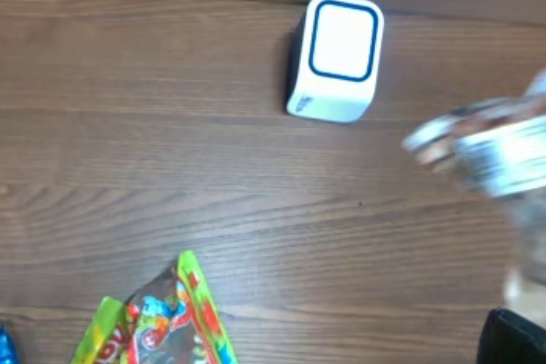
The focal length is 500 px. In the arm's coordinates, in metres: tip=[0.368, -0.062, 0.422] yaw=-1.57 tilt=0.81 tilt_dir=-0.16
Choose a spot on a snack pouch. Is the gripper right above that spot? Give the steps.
Snack pouch: at (155, 357)
Where the gripper would land: (138, 337)
Error right in the image ≈ 0.016 m
Error up in the image ≈ -0.017 m
Image right, in the arm's axes = (cos(yaw), sin(yaw)) = (cos(-1.57), sin(-1.57)) = (0.001, -1.000)
Image up, in the arm's axes = (-sin(yaw), cos(yaw)) = (1.000, 0.001)
Move = error right × image right + error up × image up = 0.016 × (0.001, -1.000) + (-0.017) × (1.000, 0.001) = (-0.017, -0.016) m
Goal = tip + move = (0.368, -0.062) + (-0.017, -0.016) = (0.351, -0.078) m
Distance to move = √((-0.017)² + (-0.016)²) = 0.023 m
Lined up (within 0.02 m)? 0.023 ≥ 0.02, so no
